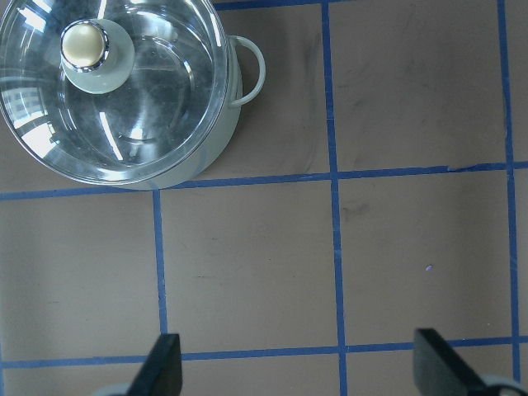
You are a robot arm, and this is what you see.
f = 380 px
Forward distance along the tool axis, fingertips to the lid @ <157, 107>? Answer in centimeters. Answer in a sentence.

The along-axis distance from the fingertips to the lid @ <157, 107> works out to 31 cm.

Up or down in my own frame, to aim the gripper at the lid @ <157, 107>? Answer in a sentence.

In the gripper frame, pointing straight at the lid @ <157, 107> requires the gripper to move up.

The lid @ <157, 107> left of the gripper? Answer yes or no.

Yes

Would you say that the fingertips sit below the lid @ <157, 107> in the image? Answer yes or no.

Yes.

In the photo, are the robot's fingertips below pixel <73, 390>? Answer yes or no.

No.

